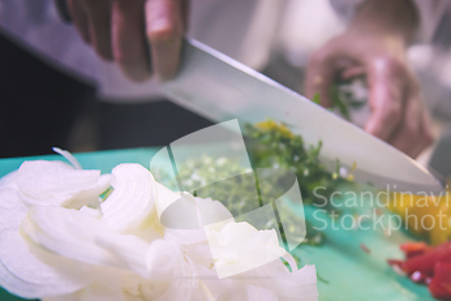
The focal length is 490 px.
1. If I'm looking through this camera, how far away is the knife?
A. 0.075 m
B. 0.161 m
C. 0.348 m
C
